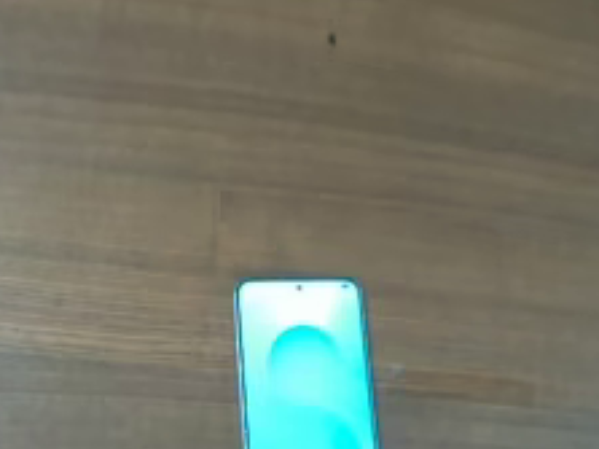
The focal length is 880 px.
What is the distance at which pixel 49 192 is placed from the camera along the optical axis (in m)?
0.46

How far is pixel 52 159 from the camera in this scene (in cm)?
46.4

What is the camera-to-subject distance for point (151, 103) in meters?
0.49

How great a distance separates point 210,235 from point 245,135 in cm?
6.4

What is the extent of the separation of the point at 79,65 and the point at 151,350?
0.16 meters

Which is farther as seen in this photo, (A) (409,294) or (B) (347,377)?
(A) (409,294)

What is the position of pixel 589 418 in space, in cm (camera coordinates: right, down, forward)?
(16.7, 11.1, 48.9)

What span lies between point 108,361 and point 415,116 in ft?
0.77

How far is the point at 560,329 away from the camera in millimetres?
505

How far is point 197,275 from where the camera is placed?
46.2 cm

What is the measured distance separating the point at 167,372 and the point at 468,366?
0.548 ft

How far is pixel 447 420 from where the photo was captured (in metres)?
0.47

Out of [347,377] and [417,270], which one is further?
[417,270]

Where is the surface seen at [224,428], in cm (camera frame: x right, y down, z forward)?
(-3.8, 10.4, 43.6)

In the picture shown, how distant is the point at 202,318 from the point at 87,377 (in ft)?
0.21

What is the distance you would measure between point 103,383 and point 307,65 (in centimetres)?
22.1

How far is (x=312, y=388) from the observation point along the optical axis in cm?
45.1

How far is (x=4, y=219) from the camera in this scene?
44.7cm

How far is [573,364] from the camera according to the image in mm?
500

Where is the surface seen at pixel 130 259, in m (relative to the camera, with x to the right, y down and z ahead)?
(-0.088, 0.019, 0.455)
